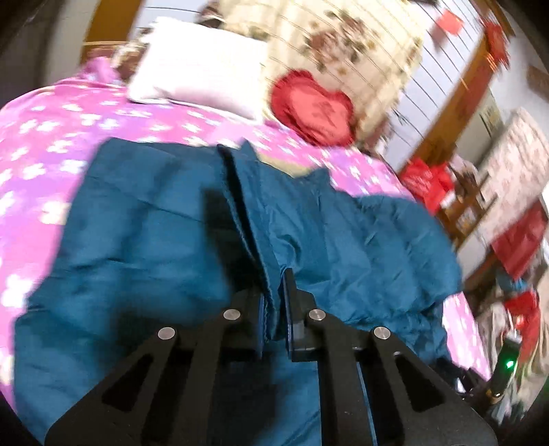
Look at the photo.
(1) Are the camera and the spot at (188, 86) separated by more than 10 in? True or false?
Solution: True
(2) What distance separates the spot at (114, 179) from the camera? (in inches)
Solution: 5.9 in
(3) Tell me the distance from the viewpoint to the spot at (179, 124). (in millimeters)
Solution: 386 mm
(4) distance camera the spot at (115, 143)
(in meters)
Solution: 0.175 m
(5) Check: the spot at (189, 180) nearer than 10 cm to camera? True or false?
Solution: False
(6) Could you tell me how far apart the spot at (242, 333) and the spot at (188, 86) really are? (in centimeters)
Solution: 59.9 cm
